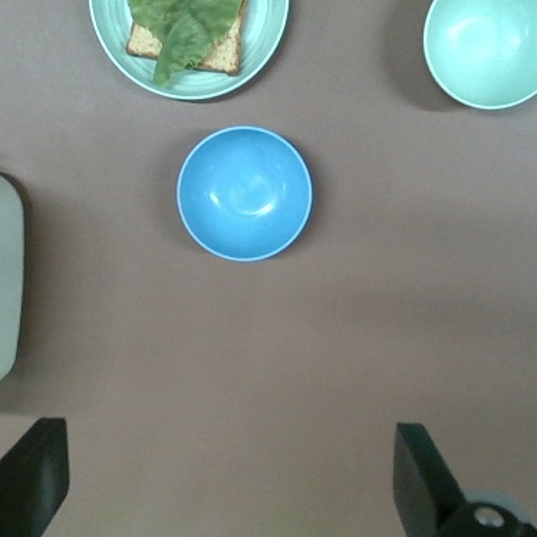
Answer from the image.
How far vertically does the blue bowl seen at (244, 194) sit from the gripper's forward line, in the gripper's own frame?
1: down: 3.0in
2: up: 3.0in
2
how far do I still have to push forward to be even with the blue bowl seen at (244, 194)
1: 17.4in
2: 9.1in
3: 33.5in
4: 64.2in
1
